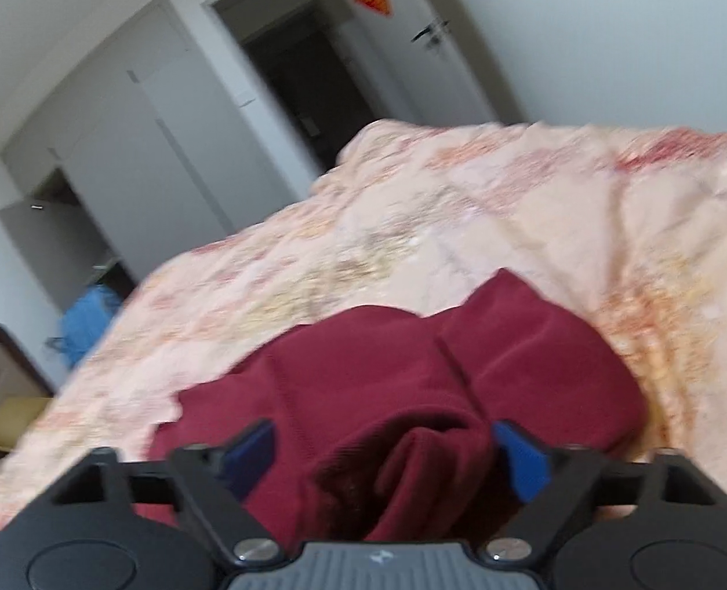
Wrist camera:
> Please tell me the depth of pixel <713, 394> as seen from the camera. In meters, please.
0.120 m
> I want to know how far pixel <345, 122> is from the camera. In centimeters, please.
413.3 cm
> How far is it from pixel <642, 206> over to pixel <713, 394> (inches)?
6.2 in
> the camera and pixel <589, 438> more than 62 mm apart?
yes
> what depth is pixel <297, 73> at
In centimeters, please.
393.0 cm
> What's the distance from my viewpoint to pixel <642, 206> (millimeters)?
236 mm
